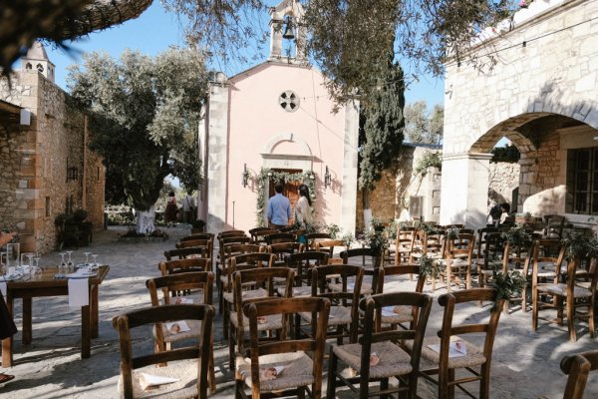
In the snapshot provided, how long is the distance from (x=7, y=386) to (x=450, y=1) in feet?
17.5

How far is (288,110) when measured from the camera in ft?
42.5

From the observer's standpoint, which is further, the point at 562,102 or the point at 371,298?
the point at 562,102

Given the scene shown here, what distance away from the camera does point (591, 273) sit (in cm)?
458

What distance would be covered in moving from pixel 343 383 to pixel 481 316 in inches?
123

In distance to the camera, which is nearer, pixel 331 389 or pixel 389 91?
pixel 331 389

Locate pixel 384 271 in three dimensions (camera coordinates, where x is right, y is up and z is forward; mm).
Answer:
(673, -571, 3326)

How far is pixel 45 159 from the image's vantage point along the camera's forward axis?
9.73 m

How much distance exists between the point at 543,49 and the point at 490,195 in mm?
7376

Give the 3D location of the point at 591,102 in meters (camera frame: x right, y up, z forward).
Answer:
(4.65, 1.54, 6.69)

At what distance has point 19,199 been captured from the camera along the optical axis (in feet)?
29.9

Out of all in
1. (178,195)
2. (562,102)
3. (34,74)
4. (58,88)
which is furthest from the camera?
(178,195)

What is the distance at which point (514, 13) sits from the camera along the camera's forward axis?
26.0 feet

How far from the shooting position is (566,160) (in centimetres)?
1038

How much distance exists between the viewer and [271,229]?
715 centimetres

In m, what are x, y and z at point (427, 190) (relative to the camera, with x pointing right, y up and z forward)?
(4.38, 0.32, 14.38)

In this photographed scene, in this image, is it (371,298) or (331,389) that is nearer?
(371,298)

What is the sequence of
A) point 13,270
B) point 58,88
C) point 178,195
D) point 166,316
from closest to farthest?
point 166,316 → point 13,270 → point 58,88 → point 178,195

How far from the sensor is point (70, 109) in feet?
39.2

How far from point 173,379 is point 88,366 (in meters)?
1.64

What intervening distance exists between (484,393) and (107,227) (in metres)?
17.5

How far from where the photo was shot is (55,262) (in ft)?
28.6

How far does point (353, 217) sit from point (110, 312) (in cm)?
915
